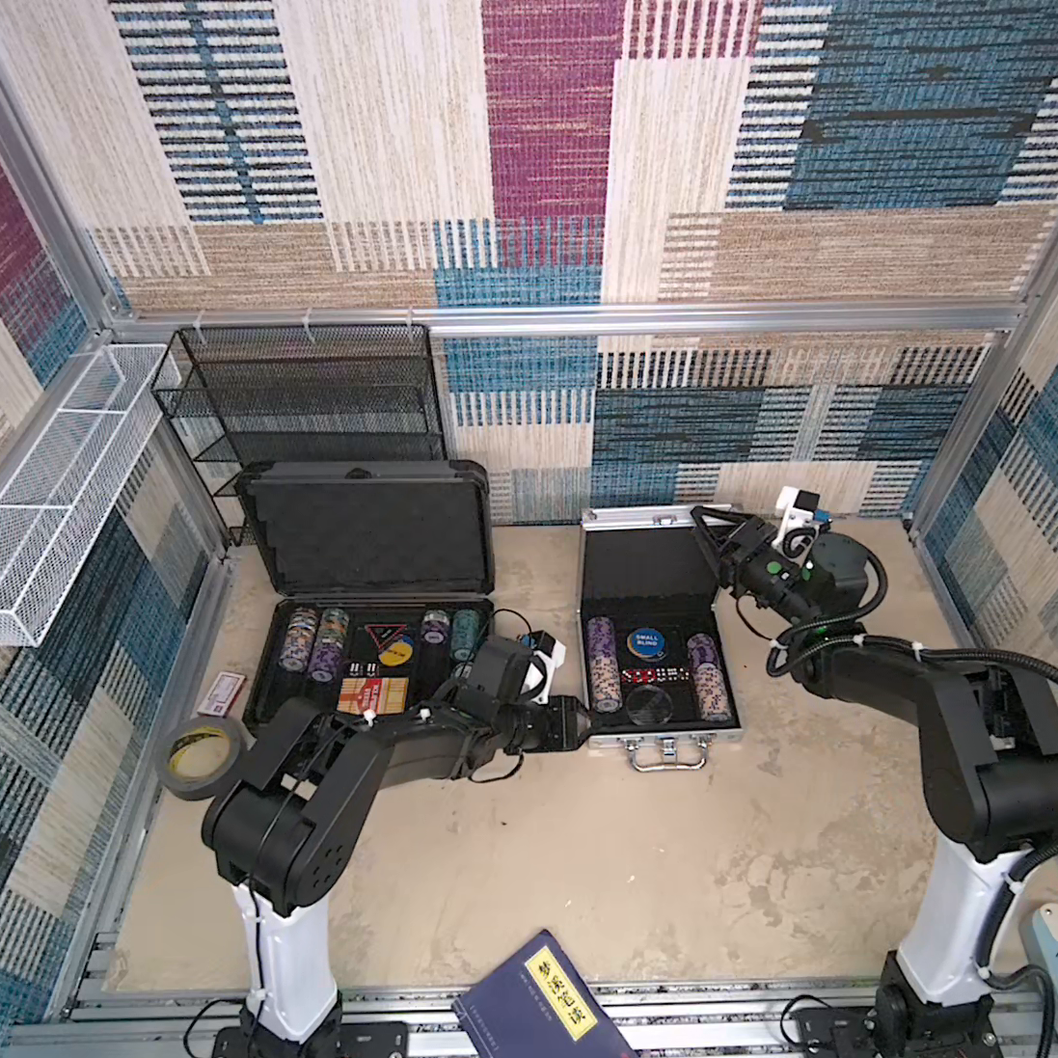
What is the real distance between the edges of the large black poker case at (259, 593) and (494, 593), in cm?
34.3
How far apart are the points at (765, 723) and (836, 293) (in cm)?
57.7
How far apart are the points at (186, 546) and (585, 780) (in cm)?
74.2
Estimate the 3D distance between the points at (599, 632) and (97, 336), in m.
0.762
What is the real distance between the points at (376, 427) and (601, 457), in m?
0.352
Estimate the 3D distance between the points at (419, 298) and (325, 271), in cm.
11.8
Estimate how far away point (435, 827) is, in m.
0.913
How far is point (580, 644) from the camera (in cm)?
103.9
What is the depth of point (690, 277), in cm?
93.9
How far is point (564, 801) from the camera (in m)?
0.939
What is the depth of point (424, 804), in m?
0.938
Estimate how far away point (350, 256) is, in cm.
90.0
